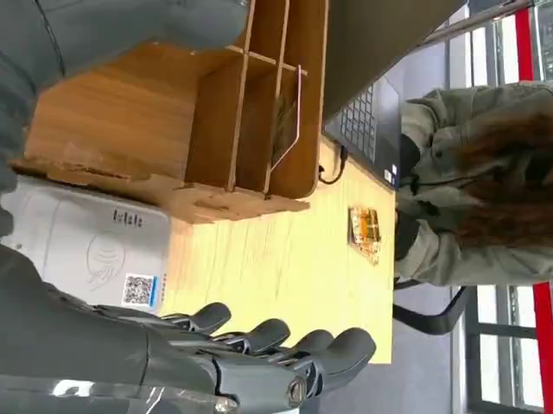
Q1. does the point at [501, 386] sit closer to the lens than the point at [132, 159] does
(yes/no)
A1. No

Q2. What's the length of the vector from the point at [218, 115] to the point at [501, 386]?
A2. 3679 mm

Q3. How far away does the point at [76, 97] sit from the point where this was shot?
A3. 240 mm

